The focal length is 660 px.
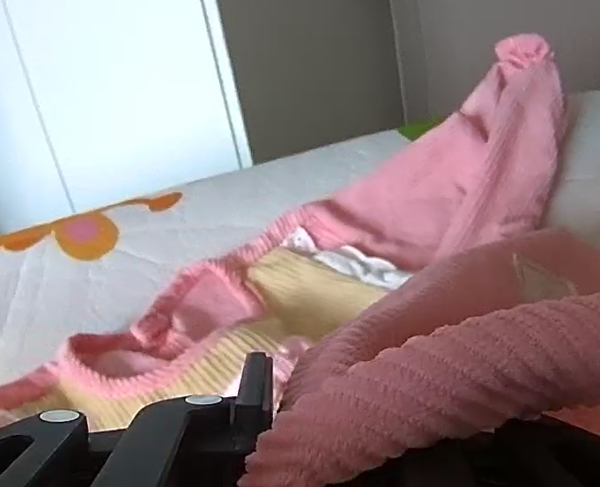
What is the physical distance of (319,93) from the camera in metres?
1.01

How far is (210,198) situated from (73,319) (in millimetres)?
139

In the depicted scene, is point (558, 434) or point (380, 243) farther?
point (380, 243)

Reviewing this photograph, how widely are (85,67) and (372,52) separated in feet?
1.72

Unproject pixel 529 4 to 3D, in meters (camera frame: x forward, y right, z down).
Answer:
(1.084, 0.417, -0.425)

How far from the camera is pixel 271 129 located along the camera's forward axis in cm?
90.6

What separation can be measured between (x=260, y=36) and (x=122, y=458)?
0.83 m

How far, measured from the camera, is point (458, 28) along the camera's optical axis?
1.17 metres

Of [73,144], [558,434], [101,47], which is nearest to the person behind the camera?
[558,434]

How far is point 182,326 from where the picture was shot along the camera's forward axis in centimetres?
36.2

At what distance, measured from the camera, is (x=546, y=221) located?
1.310 feet

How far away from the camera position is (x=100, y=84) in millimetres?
918

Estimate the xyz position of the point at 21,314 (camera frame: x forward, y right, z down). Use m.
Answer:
(0.412, -0.185, 0.049)

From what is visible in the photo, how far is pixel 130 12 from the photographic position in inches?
32.25

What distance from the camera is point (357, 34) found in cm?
110.8

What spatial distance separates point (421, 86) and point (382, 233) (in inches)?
37.76

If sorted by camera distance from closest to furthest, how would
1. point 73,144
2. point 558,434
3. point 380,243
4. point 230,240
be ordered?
point 558,434, point 380,243, point 230,240, point 73,144

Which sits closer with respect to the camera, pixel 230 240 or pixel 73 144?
pixel 230 240

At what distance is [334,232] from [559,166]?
180 millimetres

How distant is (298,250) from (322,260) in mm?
20

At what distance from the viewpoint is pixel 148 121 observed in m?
0.92

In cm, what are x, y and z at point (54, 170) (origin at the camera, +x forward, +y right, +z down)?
(108.8, -42.7, -12.5)
